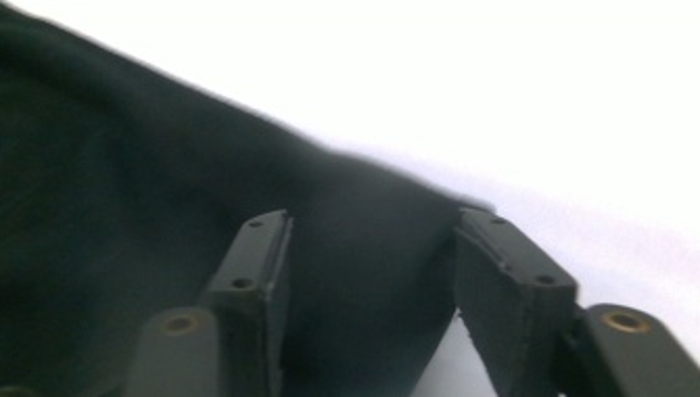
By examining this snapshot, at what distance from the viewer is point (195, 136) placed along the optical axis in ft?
0.62

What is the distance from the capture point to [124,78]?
213 mm

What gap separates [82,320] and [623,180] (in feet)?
0.68

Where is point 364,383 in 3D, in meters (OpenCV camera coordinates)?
(0.004, 0.050, 0.120)

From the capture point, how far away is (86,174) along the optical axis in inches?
7.29

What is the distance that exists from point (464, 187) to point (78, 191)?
0.518ft

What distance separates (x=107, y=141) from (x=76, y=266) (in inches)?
2.38

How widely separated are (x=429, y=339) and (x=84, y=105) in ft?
0.61

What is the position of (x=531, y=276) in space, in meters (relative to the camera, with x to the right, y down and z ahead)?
(0.029, 0.013, 0.074)

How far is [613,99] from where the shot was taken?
0.21 m

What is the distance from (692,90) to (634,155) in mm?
53

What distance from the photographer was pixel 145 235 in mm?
168

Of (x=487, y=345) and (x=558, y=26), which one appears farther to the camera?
(x=558, y=26)

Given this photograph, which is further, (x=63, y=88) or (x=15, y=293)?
(x=63, y=88)

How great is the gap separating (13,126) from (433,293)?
0.21 meters

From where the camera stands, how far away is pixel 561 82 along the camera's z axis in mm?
221

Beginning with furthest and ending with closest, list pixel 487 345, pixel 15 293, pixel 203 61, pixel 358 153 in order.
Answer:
1. pixel 203 61
2. pixel 358 153
3. pixel 15 293
4. pixel 487 345

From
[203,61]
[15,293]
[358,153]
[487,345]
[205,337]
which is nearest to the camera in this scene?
[205,337]

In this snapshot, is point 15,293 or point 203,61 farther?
point 203,61

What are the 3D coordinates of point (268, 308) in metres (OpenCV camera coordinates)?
(-0.013, 0.018, 0.073)

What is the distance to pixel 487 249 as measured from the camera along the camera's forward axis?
3.44 inches

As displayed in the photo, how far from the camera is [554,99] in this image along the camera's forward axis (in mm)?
214

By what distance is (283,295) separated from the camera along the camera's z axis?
0.288 ft
